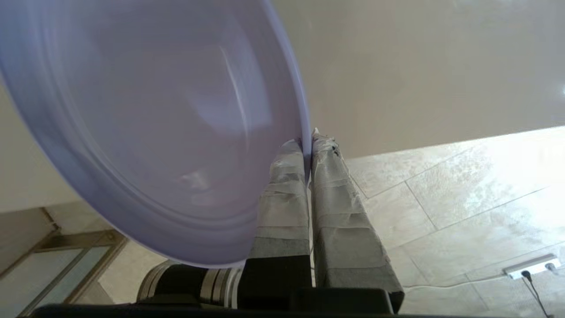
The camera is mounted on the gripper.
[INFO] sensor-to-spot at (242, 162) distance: 203 millimetres
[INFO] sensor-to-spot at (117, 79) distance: 203 millimetres
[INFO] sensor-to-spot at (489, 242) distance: 1340 millimetres
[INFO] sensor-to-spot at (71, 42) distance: 184 millimetres
